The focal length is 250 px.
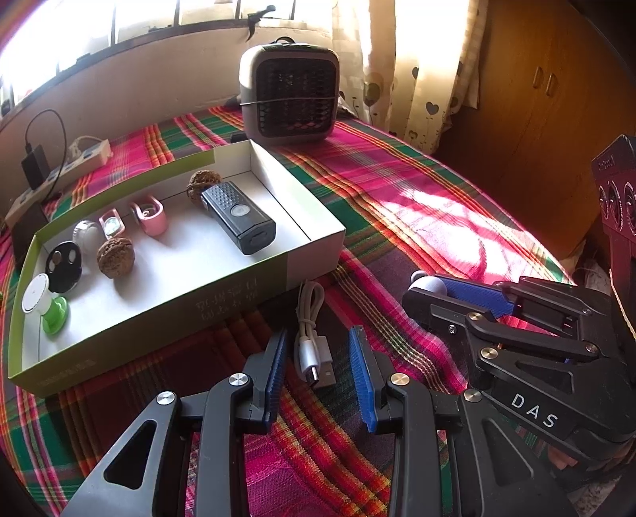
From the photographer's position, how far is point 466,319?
94mm

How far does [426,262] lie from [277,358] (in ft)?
0.441

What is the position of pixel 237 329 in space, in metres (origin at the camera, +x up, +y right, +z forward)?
(-0.032, -0.044, 0.127)

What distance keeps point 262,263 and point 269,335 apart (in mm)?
42

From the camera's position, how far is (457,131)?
72.3 cm

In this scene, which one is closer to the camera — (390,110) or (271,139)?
(271,139)

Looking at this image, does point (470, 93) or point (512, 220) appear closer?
point (512, 220)

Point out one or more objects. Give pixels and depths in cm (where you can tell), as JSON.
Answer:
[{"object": "coiled white cable", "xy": [312, 338]}, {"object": "cardboard box", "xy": [309, 247], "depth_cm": 12.5}, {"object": "ribbed black torch", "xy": [239, 218], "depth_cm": 14.8}]

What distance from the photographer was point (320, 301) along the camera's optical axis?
0.138m

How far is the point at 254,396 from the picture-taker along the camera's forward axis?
72 millimetres

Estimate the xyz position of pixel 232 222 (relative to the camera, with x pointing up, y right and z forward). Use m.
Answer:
(0.030, -0.054, 0.146)

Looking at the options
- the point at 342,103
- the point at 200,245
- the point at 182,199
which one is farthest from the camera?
the point at 342,103

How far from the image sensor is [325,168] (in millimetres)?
248

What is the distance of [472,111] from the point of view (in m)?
0.634

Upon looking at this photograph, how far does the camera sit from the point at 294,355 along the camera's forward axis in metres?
0.116

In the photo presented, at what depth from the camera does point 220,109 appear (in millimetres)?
400

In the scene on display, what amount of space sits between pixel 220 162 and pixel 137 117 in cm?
38.5

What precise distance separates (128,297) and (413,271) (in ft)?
0.653
